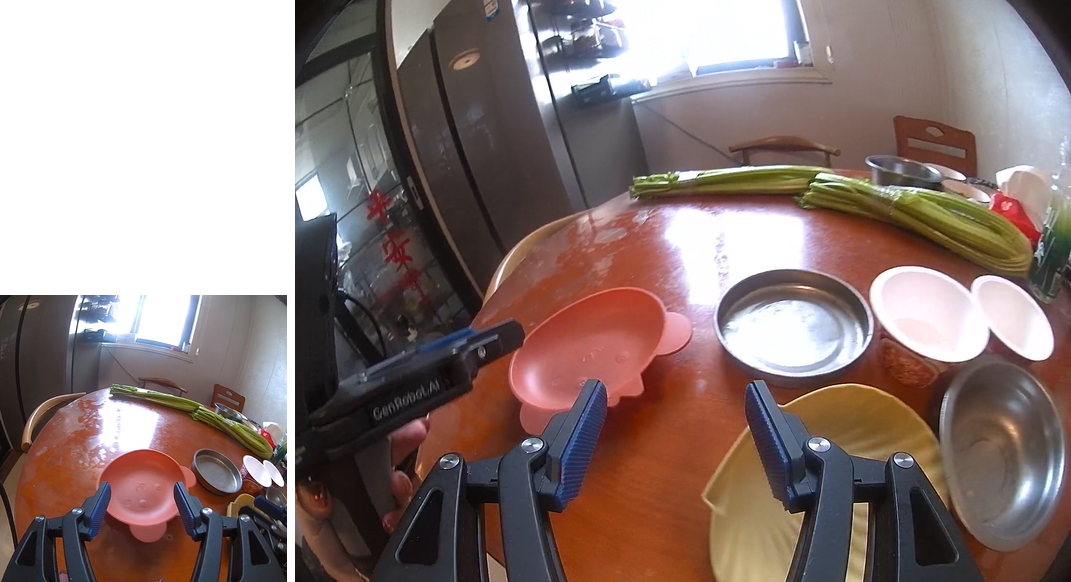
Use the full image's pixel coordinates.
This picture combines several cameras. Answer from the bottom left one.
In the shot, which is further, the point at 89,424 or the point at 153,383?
the point at 153,383

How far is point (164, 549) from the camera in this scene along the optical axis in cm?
13.9

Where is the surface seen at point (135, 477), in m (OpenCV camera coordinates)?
(-0.015, 0.068, 0.230)

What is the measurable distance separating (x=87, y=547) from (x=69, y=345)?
34.79 inches

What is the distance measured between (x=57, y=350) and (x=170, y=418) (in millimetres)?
742

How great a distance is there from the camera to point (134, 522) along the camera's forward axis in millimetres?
144

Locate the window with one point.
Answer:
[162, 317]

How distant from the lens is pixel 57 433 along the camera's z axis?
290 millimetres

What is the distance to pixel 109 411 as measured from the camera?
16.76 inches

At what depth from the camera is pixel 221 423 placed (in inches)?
18.87

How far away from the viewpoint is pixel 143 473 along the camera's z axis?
0.788ft

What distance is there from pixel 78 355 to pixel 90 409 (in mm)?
602

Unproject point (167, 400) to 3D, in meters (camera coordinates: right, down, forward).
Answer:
(0.101, -0.163, 0.558)

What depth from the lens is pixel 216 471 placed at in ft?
0.957

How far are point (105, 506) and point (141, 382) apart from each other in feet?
4.517

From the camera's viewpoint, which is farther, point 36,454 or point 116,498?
point 36,454

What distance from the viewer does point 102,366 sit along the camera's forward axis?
3.929 feet

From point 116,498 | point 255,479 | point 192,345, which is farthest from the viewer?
point 192,345
